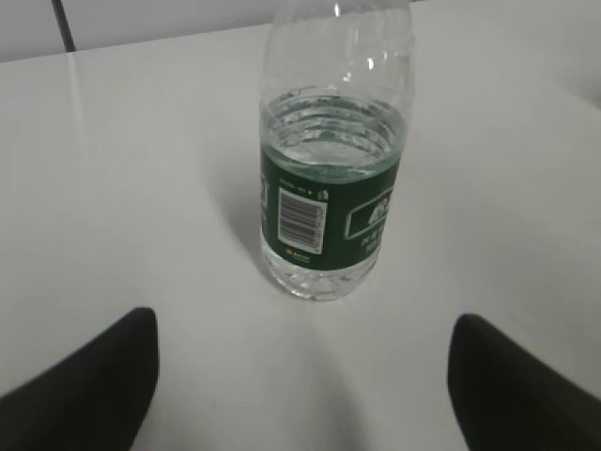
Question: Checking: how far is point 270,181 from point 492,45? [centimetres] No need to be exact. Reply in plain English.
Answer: It comes to 39 cm.

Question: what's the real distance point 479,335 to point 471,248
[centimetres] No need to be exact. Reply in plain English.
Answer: That's roughly 16 cm.

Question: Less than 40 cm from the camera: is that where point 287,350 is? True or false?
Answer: True.

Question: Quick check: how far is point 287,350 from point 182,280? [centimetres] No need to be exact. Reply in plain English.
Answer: Best guess: 7 cm.

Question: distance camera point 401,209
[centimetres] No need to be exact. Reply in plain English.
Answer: 28 cm.

